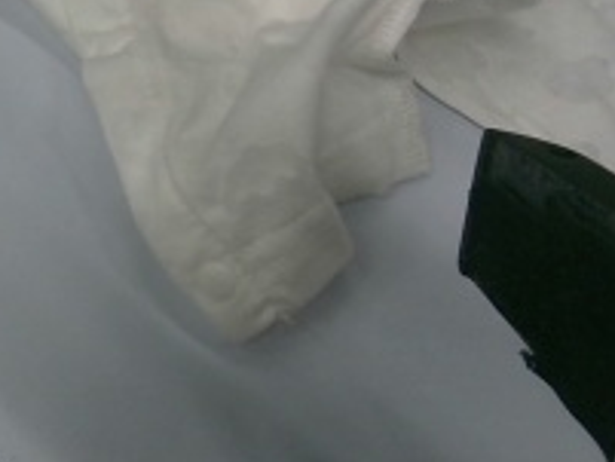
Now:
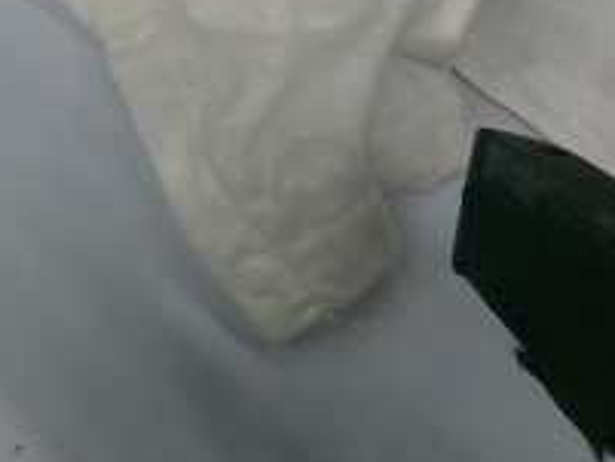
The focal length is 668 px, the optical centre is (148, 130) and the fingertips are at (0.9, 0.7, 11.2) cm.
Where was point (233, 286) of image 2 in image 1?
[192, 290]
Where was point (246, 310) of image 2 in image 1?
[206, 313]
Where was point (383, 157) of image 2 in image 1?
[338, 164]
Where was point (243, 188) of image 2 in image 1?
[199, 196]
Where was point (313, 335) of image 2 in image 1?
[271, 336]
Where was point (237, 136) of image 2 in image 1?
[195, 146]
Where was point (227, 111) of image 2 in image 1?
[189, 124]
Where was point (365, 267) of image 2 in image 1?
[318, 270]
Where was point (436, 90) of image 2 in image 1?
[392, 99]
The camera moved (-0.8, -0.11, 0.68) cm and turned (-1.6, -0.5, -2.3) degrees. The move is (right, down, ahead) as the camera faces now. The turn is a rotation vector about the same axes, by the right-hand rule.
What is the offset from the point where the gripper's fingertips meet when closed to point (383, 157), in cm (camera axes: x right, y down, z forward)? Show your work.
Same point in image 1: (338, 164)
Lens distortion: small
Without the rotation = (338, 164) rotated by (1.6, 0.5, 2.3) degrees = (343, 153)
Disparity in x = 343 − 383 = -40 px
Pixels from centre = 343 − 148 = 195 px
Depth = (focal length × move right − pixels from centre × move ahead) ÷ disparity = (668 × (-0.8) − 195 × 0.68) ÷ (-40) = (-534.4 − 132.6) ÷ (-40) = -667 ÷ (-40) = 16.7 cm
Right of the camera = (x − centre x) × depth ÷ focal length = (383 − 148) × 16.7 ÷ 668 = 5.9 cm
Down from the camera = (y − centre y) × depth ÷ focal length = (157 − 130) × 16.7 ÷ 668 = 0.7 cm
Offset = (right, down, depth) − fingertips = (5.9, 0.7, 16.7) − (0.9, 0.7, 11.2) = (5.0, 0.0, 5.5) cm
Between the fingers? no
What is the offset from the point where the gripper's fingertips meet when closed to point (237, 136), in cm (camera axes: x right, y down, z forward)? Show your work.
Same point in image 1: (195, 146)
Lens distortion: small
Without the rotation = (195, 146) rotated by (1.6, 0.5, 2.3) degrees = (201, 129)
Disparity in x = 201 − 237 = -36 px
Pixels from centre = 201 − 148 = 53 px
Depth = (focal length × move right − pixels from centre × move ahead) ÷ disparity = (668 × (-0.8) − 53 × 0.68) ÷ (-36) = (-534.4 − 36.04) ÷ (-36) = -570.44 ÷ (-36) = 15.8 cm
Right of the camera = (x − centre x) × depth ÷ focal length = (237 − 148) × 15.8 ÷ 668 = 2.1 cm
Down from the camera = (y − centre y) × depth ÷ focal length = (136 − 130) × 15.8 ÷ 668 = 0.1 cm
Offset = (right, down, depth) − fingertips = (2.1, 0.1, 15.8) − (0.9, 0.7, 11.2) = (1.2, -0.6, 4.6) cm
Between the fingers? no
